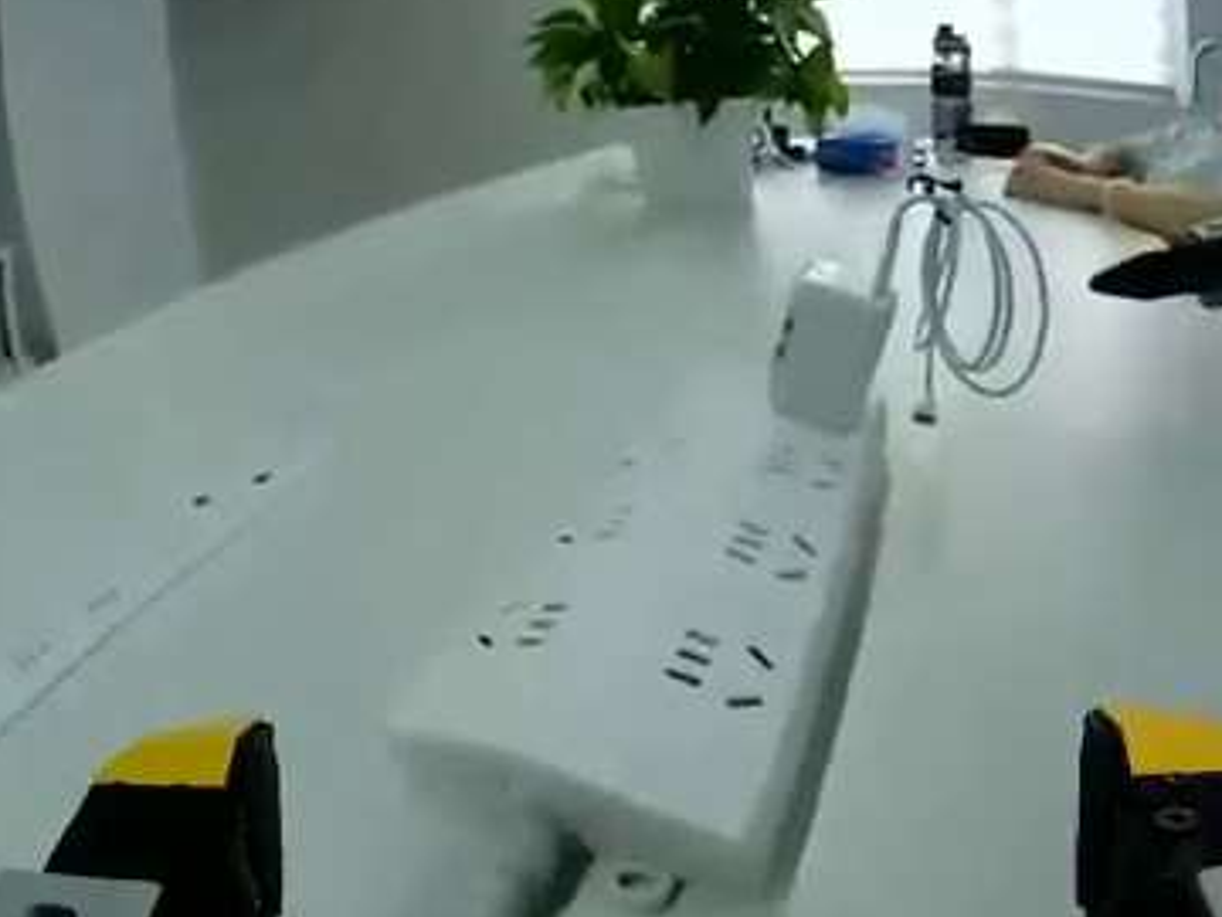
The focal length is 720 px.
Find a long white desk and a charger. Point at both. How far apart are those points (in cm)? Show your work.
Long white desk: at (1176, 562), depth ≈ 19.7 cm
Charger: at (829, 351), depth ≈ 24.3 cm
Gap in the image plane ≈ 14.0 cm
Depth gap = 24.3 - 19.7 = 4.6 cm
Total distance = √(gap in the image plane² + depth gap²) = √(14.0² + 4.6²) = 14.7 cm
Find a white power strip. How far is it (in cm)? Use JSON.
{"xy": [650, 663], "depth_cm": 15.3}
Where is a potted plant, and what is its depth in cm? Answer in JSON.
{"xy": [694, 52], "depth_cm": 67.1}
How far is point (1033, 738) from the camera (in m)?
0.150
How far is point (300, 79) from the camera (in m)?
2.545
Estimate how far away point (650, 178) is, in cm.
82.2
